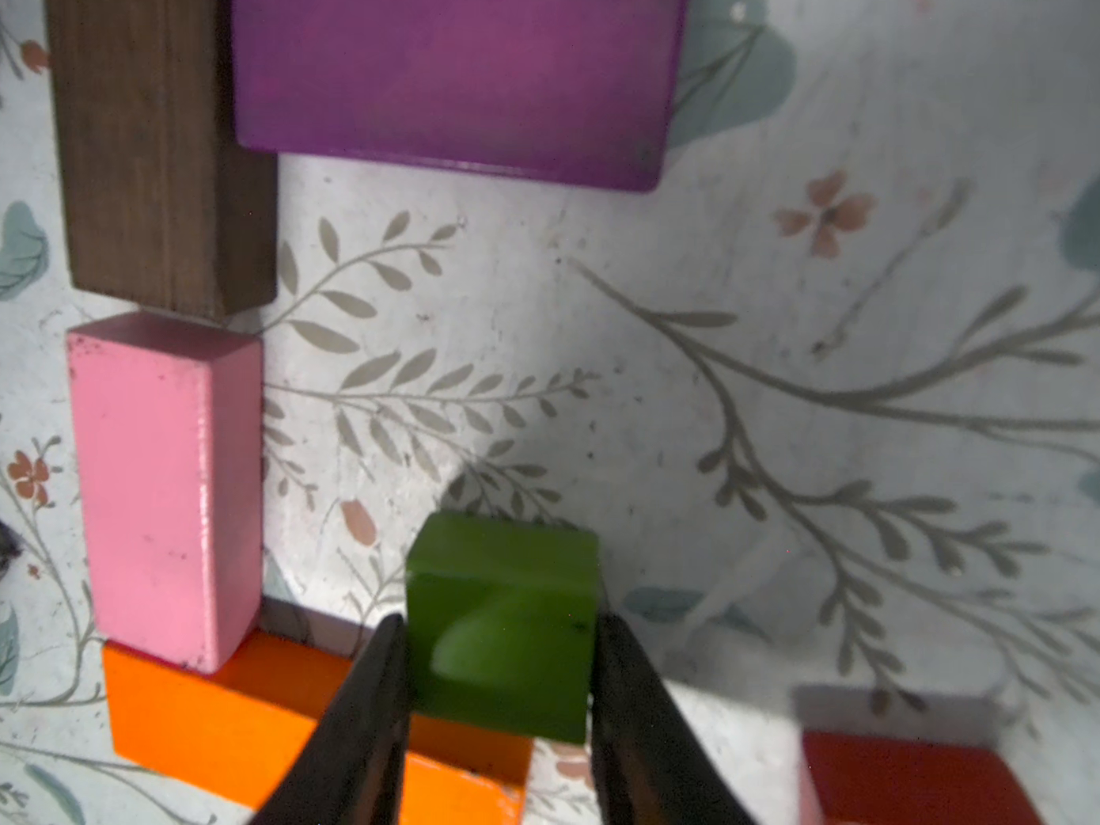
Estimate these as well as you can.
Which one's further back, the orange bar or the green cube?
The orange bar

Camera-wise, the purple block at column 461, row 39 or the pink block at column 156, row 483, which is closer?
The purple block

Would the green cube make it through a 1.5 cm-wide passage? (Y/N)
N

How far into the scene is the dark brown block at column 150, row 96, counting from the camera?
7.7 cm

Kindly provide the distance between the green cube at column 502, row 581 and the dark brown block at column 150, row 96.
8.4 cm

